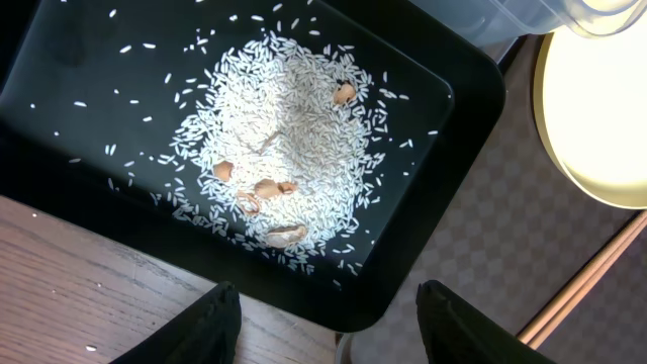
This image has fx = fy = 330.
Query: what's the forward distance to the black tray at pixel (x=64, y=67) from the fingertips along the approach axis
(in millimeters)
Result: About 128 mm.
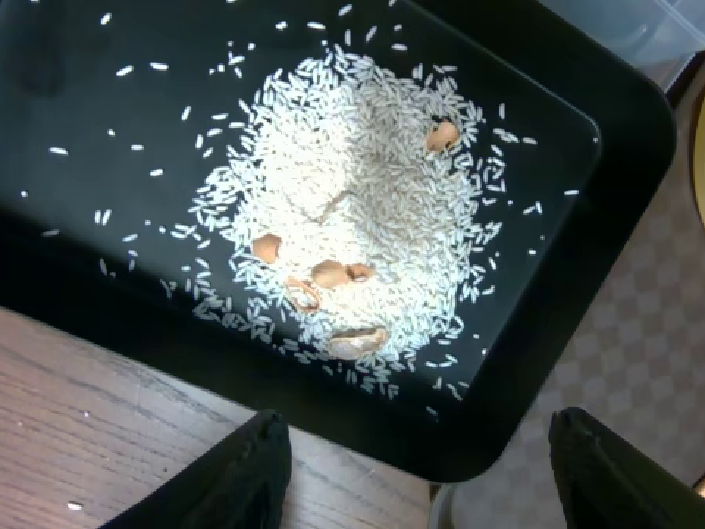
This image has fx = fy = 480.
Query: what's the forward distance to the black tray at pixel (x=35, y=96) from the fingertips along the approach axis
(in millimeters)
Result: About 128 mm.
